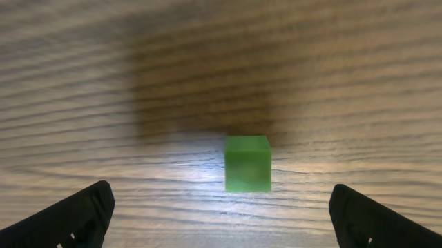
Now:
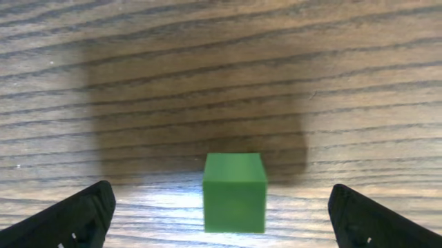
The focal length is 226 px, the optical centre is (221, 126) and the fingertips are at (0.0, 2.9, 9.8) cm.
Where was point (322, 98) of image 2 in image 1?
[312, 91]
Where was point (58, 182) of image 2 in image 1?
[112, 161]
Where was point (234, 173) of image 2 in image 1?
[247, 145]
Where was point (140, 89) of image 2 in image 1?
[175, 88]
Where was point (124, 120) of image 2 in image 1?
[163, 111]
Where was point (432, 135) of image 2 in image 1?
[401, 119]
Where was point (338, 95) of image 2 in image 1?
[324, 89]
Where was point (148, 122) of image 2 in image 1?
[181, 113]
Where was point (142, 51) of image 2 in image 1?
[177, 59]
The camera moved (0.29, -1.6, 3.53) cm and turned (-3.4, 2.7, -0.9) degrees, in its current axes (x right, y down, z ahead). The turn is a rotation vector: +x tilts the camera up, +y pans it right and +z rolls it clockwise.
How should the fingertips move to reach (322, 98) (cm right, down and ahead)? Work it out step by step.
Same point in image 1: (312, 91)
Lens distortion: small
With the camera's turn undone = (312, 91) rotated by (3.4, -2.7, 0.9) degrees = (301, 79)
Disparity in x = 301 − 322 = -21 px
Pixels from centre = 301 − 221 = 80 px
Depth = (focal length × move right − pixels from centre × move ahead) ÷ disparity = (226 × 0.29 − 80 × 3.53) ÷ (-21) = (65.54 − 282.4) ÷ (-21) = -216.86 ÷ (-21) = 10.3 cm
Right of the camera = (x − centre x) × depth ÷ focal length = (322 − 221) × 10.3 ÷ 226 = 4.6 cm
Down from the camera = (y − centre y) × depth ÷ focal length = (98 − 126) × 10.3 ÷ 226 = -1.3 cm
Offset = (right, down, depth) − fingertips = (4.6, -1.3, 10.3) − (0.0, 2.9, 9.8) = (4.6, -4.2, 0.5) cm
Would the fingertips close on that exact spot? no
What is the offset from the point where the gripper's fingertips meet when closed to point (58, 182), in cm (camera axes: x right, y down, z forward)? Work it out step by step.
Same point in image 1: (112, 161)
Lens distortion: small
With the camera's turn undone = (112, 161) rotated by (3.4, -2.7, 0.9) degrees = (99, 146)
Disparity in x = 99 − 58 = 41 px
Pixels from centre = 99 − 221 = -122 px
Depth = (focal length × move right − pixels from centre × move ahead) ÷ disparity = (226 × 0.29 − (-122) × 3.53) ÷ 41 = (65.54 − (-430.66)) ÷ 41 = 496.2 ÷ 41 = 12.1 cm
Right of the camera = (x − centre x) × depth ÷ focal length = (58 − 221) × 12.1 ÷ 226 = -8.7 cm
Down from the camera = (y − centre y) × depth ÷ focal length = (182 − 126) × 12.1 ÷ 226 = 3.0 cm
Offset = (right, down, depth) − fingertips = (-8.7, 3.0, 12.1) − (0.0, 2.9, 9.8) = (-8.7, 0.1, 2.3) cm
Would the fingertips close on that exact spot? no
